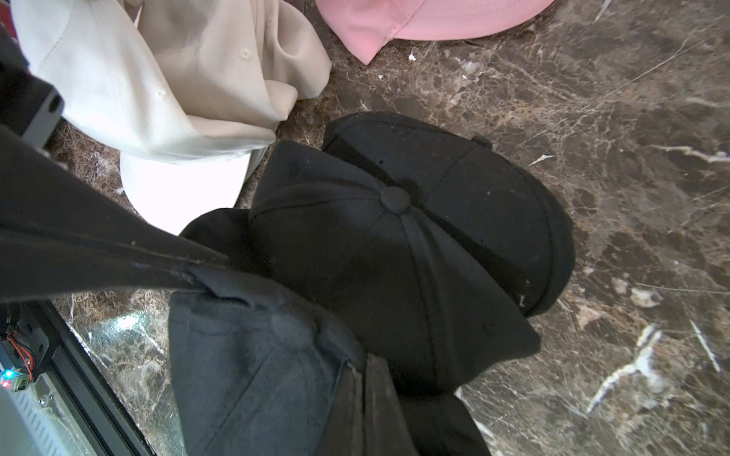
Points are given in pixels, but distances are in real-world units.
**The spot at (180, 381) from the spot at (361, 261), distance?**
8.7 cm

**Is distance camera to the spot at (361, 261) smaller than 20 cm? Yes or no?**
yes

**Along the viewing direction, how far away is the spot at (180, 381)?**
10.3 cm

